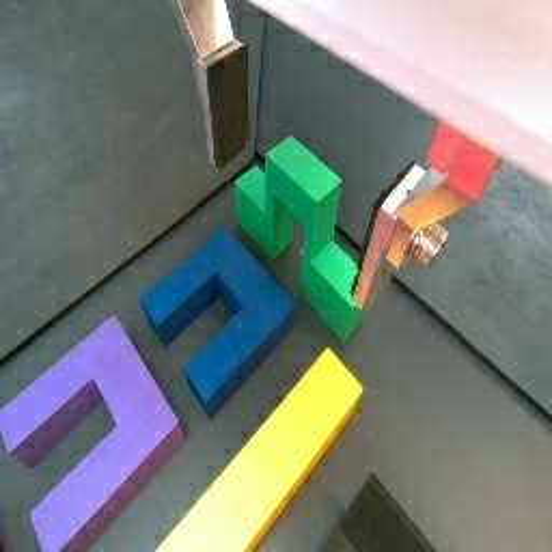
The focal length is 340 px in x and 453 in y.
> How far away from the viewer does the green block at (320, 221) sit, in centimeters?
Looks like 28.0 cm.
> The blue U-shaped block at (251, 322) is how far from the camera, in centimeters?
I'd estimate 29.1 cm.
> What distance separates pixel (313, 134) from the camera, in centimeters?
About 39.6 cm.
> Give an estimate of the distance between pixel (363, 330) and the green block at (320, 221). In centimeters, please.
roughly 9.8 cm
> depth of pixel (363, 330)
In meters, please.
I'd say 0.324 m.
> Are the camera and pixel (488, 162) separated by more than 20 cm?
no
